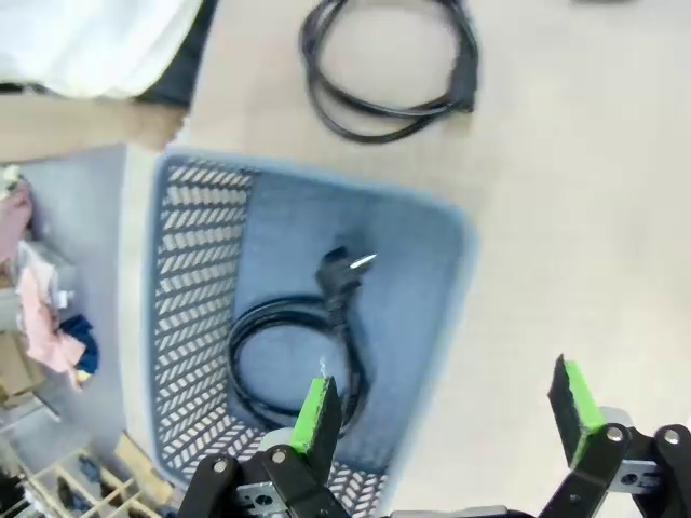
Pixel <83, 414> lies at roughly 7 feet from the camera.
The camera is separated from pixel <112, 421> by 7 feet.
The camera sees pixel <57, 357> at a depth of 6 feet.
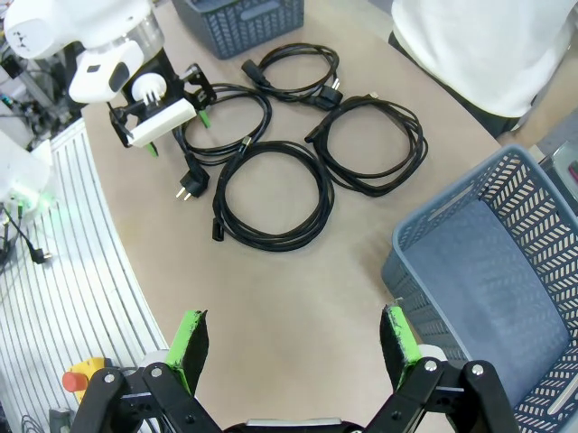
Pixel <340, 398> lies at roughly 1 foot from the camera.
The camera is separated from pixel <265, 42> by 2 feet.
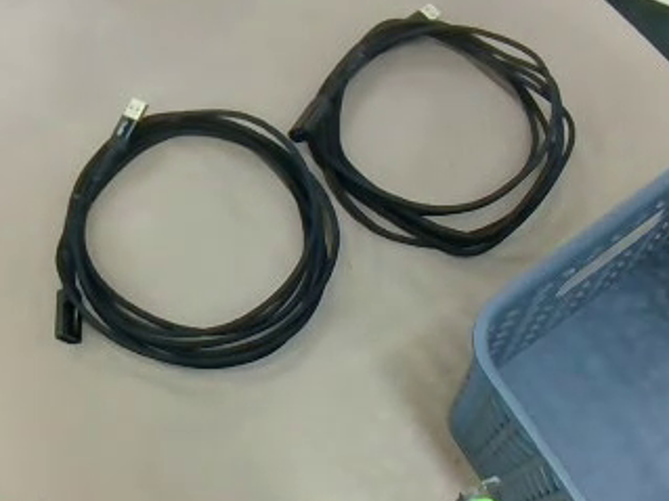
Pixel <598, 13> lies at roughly 2 feet from the camera.
